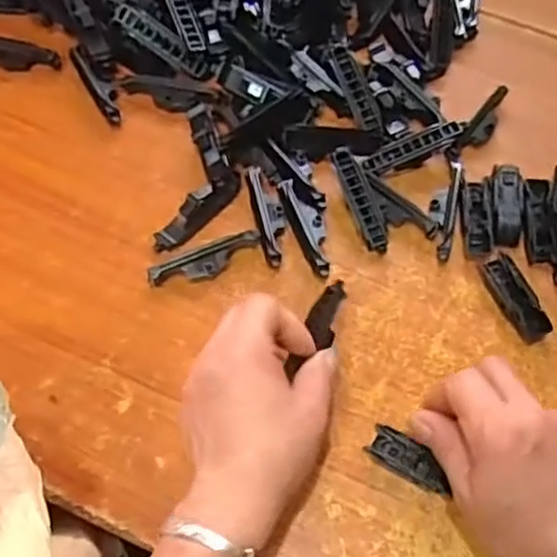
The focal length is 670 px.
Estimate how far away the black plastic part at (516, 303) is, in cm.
46.4
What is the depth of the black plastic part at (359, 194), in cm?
48.1
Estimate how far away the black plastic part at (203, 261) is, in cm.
46.7
